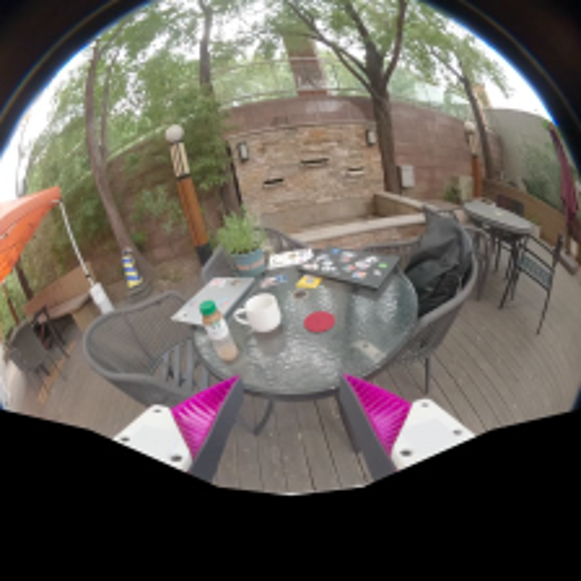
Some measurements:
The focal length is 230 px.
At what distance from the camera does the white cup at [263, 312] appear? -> Around 24.5 in
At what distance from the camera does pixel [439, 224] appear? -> Around 30.8 in
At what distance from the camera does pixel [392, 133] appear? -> Around 123.7 in
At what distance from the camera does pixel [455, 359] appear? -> Around 45.3 in
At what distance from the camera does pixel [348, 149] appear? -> Around 133.4 in
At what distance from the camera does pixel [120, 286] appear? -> Around 133.8 in
